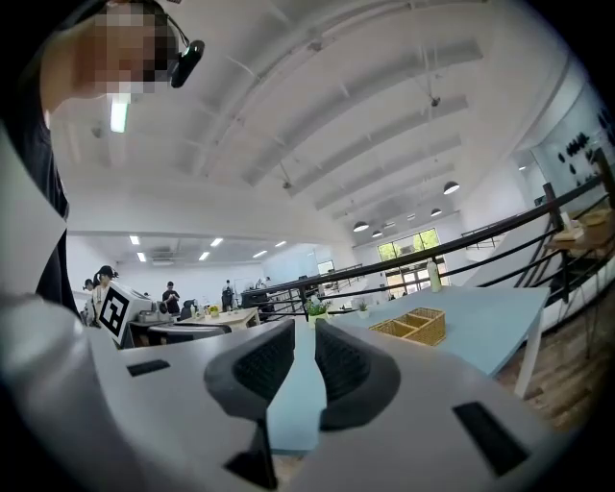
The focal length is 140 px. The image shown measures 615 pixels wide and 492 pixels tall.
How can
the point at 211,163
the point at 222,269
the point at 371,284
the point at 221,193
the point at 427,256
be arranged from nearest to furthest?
the point at 427,256, the point at 211,163, the point at 221,193, the point at 222,269, the point at 371,284

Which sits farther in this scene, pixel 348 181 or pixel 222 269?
pixel 222 269

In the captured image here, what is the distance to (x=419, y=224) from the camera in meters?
5.437

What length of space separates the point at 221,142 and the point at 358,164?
3.515 m

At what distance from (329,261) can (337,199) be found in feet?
8.087

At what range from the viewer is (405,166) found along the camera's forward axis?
3.618 m

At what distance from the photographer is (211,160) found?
83.64 inches

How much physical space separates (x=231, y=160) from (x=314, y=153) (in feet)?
6.237

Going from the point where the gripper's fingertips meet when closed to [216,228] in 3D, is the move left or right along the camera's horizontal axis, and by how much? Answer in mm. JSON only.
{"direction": "left", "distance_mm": 1709}

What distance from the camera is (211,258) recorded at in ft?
16.783

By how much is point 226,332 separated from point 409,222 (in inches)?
288.34

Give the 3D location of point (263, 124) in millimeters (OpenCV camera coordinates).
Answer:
(-734, -2142, 1993)

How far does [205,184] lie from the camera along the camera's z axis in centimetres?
248.7

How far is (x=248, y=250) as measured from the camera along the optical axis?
5670 millimetres

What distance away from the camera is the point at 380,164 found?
3777mm

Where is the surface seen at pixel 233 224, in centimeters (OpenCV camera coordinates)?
(-152.2, -50.8, 280.2)

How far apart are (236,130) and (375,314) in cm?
279.7

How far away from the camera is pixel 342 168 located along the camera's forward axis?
12.448 feet

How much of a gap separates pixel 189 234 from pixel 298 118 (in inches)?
110.27

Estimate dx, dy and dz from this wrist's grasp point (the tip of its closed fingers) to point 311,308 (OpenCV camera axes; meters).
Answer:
(0.037, 0.281, 0.666)

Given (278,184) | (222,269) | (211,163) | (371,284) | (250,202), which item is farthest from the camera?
(371,284)

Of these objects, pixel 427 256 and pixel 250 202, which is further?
pixel 250 202

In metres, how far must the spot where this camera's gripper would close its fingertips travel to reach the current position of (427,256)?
1.270

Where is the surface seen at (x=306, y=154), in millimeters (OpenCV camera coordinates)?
(-10, -2244, 3085)

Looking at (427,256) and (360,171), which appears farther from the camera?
(360,171)

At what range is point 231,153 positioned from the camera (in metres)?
2.316

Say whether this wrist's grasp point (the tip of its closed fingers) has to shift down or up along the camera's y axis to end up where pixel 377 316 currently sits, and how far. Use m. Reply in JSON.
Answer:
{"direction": "down", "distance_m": 0.307}
